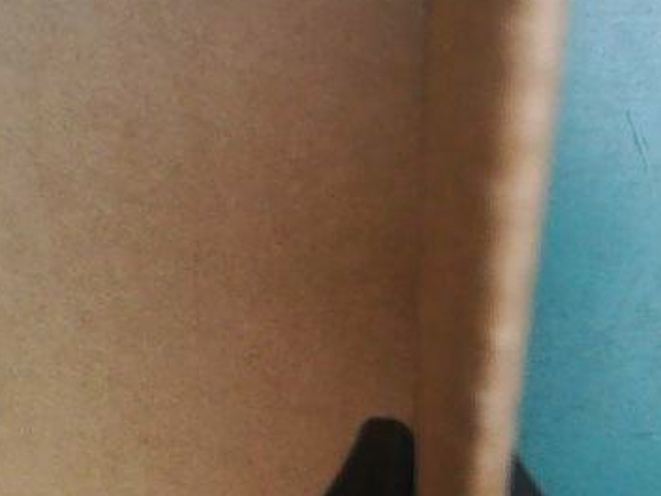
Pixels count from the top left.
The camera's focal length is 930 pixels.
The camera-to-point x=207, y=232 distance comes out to one hundred eighty-six millimetres.
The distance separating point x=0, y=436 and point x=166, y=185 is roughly sixty-seven millimetres.
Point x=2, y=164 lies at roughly one hundred eighty-seven millimetres from the camera.
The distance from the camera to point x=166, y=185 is one hundred eighty-four millimetres.
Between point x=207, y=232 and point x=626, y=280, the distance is eighty-eight millimetres.
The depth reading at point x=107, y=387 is one hundred ninety-seven millimetres.
